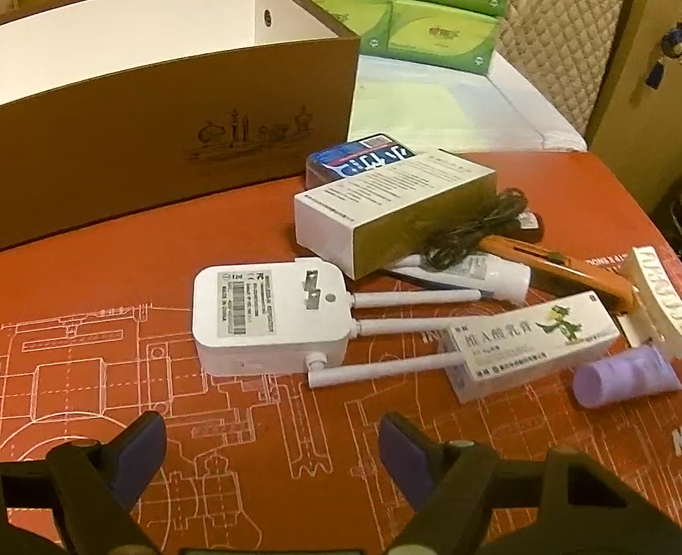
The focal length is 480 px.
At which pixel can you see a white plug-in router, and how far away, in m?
(268, 317), 0.254 m

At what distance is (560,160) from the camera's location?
1.506 feet

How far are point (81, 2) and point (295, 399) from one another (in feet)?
1.45

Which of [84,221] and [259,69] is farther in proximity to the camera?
[84,221]

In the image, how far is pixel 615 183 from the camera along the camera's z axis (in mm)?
448

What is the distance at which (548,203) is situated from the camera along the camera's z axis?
406 mm

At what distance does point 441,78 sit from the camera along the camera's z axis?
1.740 feet

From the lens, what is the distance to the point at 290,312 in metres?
0.26

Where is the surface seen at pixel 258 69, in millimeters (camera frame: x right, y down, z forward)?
(-51, -138, 293)

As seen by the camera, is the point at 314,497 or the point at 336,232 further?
the point at 336,232

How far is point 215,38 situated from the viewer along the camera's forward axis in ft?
1.60

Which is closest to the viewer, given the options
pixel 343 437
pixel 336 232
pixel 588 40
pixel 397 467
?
pixel 397 467

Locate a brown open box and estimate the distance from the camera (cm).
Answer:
(133,134), 28.7 cm

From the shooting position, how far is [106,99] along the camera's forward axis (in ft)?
0.85

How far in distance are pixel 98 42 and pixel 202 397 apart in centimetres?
40.6

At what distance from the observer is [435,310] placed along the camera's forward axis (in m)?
0.31

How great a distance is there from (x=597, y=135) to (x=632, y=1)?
1.083ft

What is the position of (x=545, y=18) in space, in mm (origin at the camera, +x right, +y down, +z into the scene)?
(401, -485, 752)
